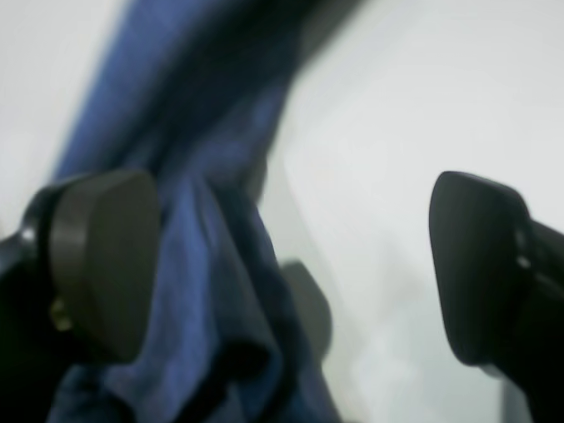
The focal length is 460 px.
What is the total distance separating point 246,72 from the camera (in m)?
0.193

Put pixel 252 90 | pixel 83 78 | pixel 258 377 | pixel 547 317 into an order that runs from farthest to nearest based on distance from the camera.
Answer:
1. pixel 83 78
2. pixel 252 90
3. pixel 258 377
4. pixel 547 317

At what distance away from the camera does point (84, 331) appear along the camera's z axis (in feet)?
0.259

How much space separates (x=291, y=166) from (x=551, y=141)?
93 millimetres

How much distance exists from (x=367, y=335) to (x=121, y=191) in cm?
10.2

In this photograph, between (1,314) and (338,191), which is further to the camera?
(338,191)

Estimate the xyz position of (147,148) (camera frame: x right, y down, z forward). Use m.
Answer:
(-0.057, -0.027, 0.201)

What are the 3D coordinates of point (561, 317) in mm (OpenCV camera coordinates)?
(40, 15, 62)

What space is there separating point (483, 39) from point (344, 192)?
69 mm

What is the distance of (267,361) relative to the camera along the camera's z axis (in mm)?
136

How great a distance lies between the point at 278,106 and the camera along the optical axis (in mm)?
192

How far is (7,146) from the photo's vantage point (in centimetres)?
31.6

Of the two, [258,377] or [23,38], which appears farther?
[23,38]

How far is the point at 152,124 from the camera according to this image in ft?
0.646

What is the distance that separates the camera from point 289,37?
19.2 cm

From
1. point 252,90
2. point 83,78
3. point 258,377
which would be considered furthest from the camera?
point 83,78

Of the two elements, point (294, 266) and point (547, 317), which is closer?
point (547, 317)

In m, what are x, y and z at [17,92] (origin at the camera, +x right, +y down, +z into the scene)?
(-0.174, -0.079, 0.317)

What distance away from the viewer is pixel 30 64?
1.028 feet

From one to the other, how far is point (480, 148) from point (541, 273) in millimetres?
87

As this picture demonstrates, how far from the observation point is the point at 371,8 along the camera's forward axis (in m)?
0.175

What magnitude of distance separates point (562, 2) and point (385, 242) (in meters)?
0.093

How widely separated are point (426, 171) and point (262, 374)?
0.085 m
